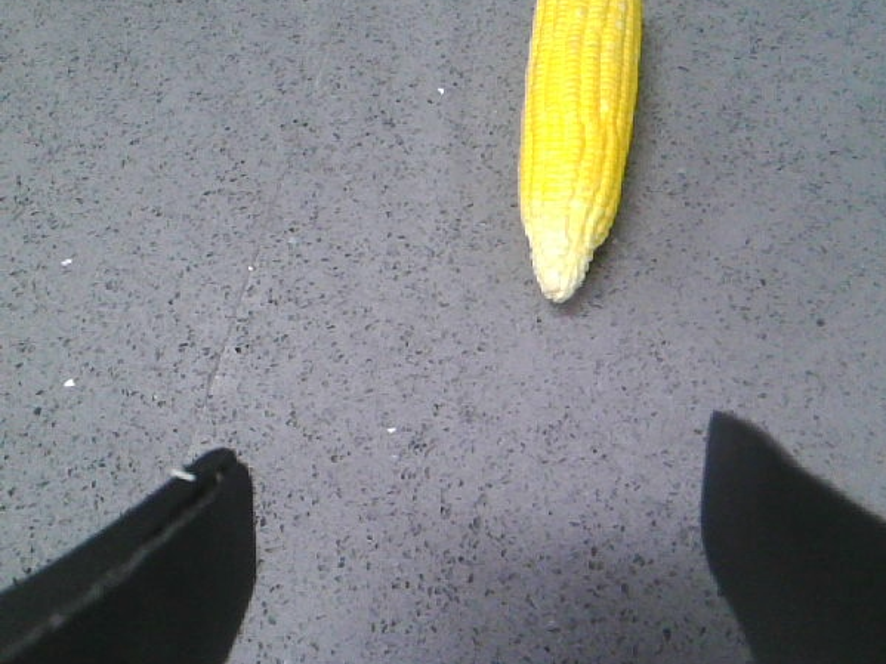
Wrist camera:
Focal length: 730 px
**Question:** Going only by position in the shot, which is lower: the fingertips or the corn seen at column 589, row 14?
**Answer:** the fingertips

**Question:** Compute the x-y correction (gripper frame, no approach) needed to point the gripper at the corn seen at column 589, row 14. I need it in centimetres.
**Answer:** right 4.9 centimetres, up 7.4 centimetres

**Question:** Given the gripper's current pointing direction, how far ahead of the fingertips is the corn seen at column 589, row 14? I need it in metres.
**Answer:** 0.254 metres

